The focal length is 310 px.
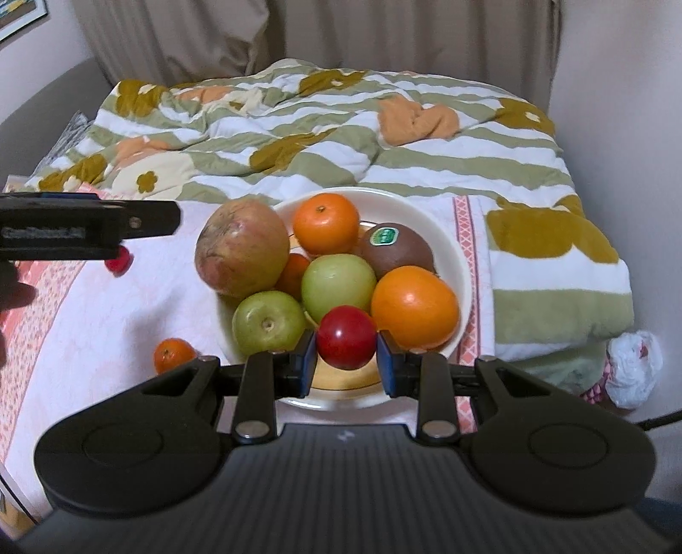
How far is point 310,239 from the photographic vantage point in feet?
0.850

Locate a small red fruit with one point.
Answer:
[118,262]

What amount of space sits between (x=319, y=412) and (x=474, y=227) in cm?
22.2

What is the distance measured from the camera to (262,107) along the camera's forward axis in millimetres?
932

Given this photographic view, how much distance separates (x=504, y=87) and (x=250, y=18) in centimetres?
106.5

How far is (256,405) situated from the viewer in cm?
6.8

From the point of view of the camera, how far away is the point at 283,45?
3.634 feet

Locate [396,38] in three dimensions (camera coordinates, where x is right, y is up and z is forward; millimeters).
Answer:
(210, 888, 1029)

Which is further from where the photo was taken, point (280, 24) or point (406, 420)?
point (280, 24)

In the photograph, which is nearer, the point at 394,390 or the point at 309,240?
the point at 394,390

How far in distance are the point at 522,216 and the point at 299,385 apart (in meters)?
0.462

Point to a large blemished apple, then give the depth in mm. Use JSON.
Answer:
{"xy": [242, 248], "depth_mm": 197}

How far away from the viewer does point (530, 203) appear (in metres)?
0.553

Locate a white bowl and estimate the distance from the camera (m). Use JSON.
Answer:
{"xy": [458, 264], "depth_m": 0.235}

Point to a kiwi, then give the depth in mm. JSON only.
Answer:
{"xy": [397, 249], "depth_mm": 231}

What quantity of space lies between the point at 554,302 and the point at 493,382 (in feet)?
1.206

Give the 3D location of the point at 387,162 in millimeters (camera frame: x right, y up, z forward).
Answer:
(100, 227, 696)

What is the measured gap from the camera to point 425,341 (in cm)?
18.5

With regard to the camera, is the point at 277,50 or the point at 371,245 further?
the point at 277,50

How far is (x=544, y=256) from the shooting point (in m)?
0.378

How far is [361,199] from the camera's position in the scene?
0.965ft

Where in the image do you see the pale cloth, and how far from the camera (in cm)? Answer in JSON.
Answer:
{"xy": [128, 307], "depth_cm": 27.6}

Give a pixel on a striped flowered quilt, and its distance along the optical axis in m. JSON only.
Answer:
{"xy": [341, 141], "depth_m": 0.674}
